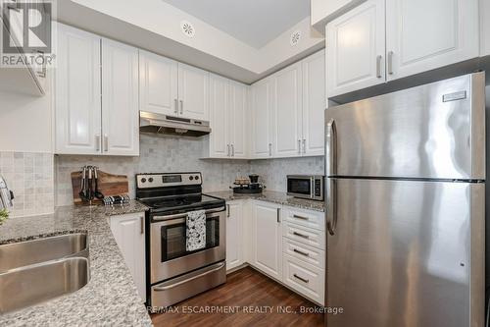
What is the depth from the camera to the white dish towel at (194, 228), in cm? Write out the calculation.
Opposite edges: (196, 210), (195, 250)
Actual size across the line of sight ≈ 36.8 cm
Size in the image = √((196 − 195)² + (250 − 210)²) = 40 px
Focal length ≈ 210 px
Distance from the camera = focal length × actual size ÷ size in the image = 210 × 36.8 ÷ 40 = 193.2 cm
